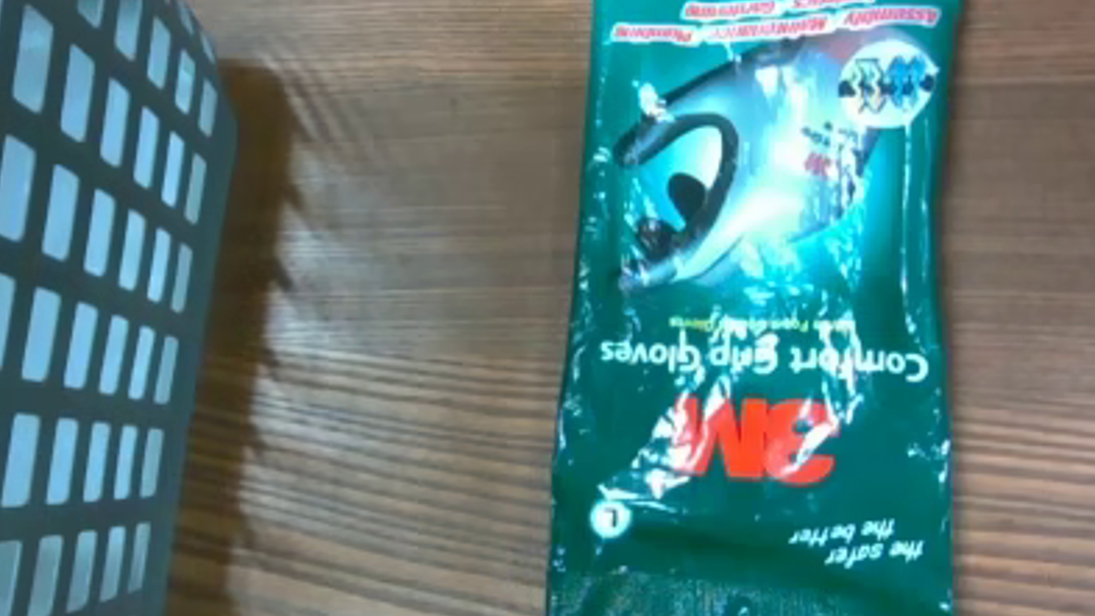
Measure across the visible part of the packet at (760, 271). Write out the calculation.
True span ≈ 12.6 cm
Opposite edges: (577, 268), (934, 274)
Apparent span = √((934 - 577)² + (274 - 268)²) = 357 px
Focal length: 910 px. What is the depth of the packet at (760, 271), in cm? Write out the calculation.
Depth = focal length × true span / apparent span = 910 × 12.6 / 357 = 32.1 cm
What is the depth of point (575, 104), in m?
0.380
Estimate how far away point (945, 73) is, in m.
0.325
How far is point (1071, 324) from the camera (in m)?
0.323
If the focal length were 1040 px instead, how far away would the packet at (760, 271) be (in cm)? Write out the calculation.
Depth = focal length × true span / apparent span = 1040 × 12.6 / 357 = 36.7 cm
